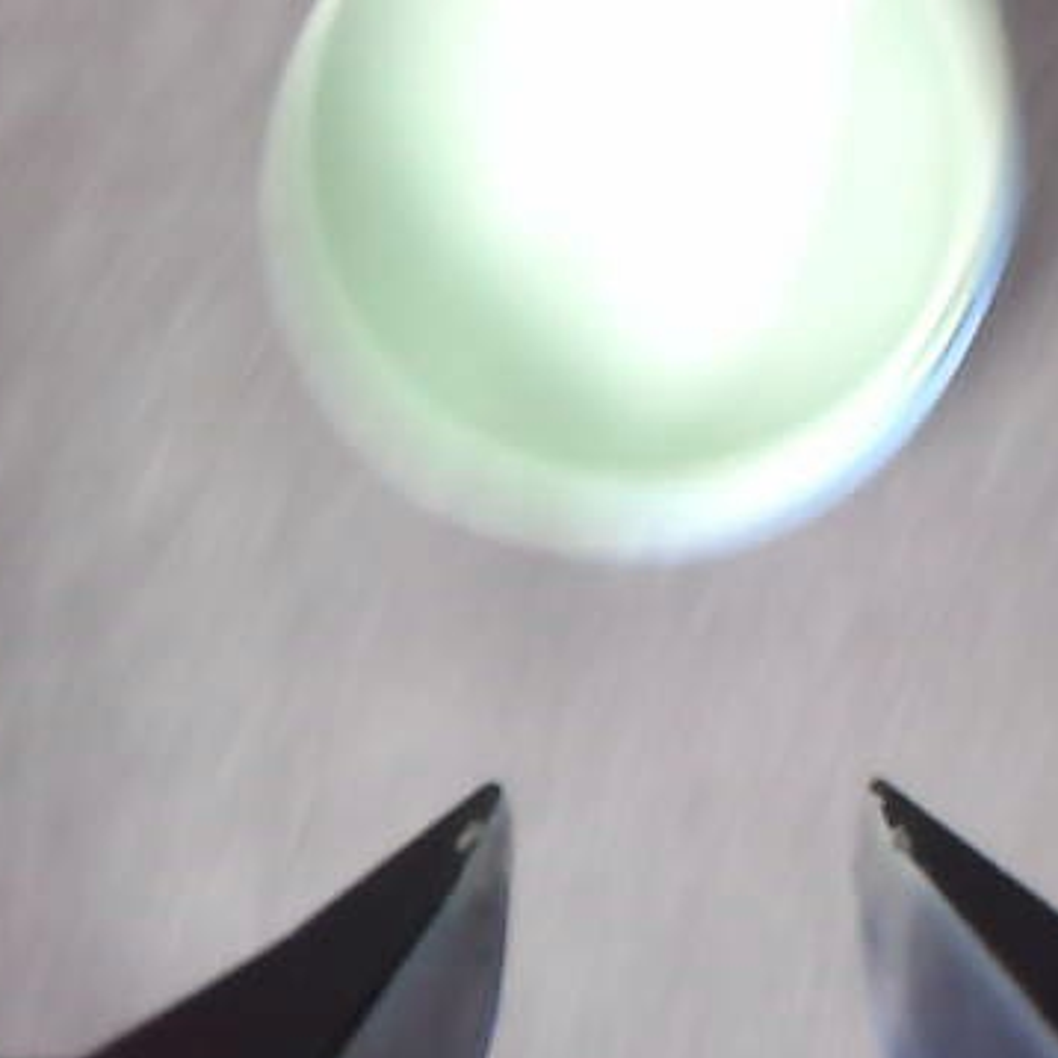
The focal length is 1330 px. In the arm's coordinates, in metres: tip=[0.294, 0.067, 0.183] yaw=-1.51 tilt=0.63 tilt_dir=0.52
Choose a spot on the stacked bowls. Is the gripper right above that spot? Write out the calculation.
Stacked bowls: at (642, 187)
Spot straight below the gripper: (920, 815)
Gap right in the image: about -0.056 m
Gap up in the image: about 0.142 m
Image right, in the arm's axes = (cos(yaw), sin(yaw)) = (cos(-1.51), sin(-1.51)) = (0.061, -0.998)
Image up, in the arm's axes = (-sin(yaw), cos(yaw)) = (0.998, 0.061)
Move = gap right * image right + gap up * image up = -0.056 * (0.061, -0.998) + 0.142 * (0.998, 0.061) = (0.138, 0.065) m
New position = tip + move = (0.294, 0.067) + (0.138, 0.065) = (0.432, 0.132) m
Length of the move = sqrt(0.138^2 + 0.065^2) = 0.153 m
Lined up (within 0.02 m)? 0.153 >= 0.02, so no
